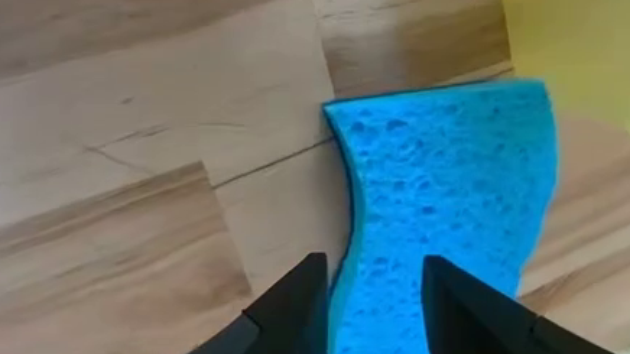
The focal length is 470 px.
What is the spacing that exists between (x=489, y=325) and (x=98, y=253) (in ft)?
0.35

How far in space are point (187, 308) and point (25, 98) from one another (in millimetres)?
72

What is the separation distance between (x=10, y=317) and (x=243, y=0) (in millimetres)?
107

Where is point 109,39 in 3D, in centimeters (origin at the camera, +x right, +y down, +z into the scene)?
(-5.0, -3.4, 11.9)

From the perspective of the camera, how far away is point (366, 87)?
13.9cm

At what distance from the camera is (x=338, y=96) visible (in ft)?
0.45

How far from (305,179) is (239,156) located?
21 mm

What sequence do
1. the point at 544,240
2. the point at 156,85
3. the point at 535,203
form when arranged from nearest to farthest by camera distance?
the point at 156,85, the point at 535,203, the point at 544,240

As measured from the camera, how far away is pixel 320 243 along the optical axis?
5.90 inches

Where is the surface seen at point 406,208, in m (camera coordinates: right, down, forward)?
(0.027, 0.009, 0.134)

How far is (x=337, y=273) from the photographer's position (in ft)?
0.48

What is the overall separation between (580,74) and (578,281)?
8.6 centimetres

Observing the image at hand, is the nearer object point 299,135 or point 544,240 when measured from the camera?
point 299,135

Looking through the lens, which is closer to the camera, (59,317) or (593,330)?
(59,317)

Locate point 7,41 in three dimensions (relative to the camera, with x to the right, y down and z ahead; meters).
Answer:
(-0.071, -0.031, 0.113)

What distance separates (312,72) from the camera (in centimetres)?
13.4

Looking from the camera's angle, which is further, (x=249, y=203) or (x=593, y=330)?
(x=593, y=330)

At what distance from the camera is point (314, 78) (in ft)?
0.44

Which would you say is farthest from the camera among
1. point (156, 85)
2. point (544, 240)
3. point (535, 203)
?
point (544, 240)

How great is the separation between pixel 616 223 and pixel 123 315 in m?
0.19

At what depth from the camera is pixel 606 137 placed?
0.17m

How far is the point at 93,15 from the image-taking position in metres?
0.12

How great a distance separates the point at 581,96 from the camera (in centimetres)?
16.0
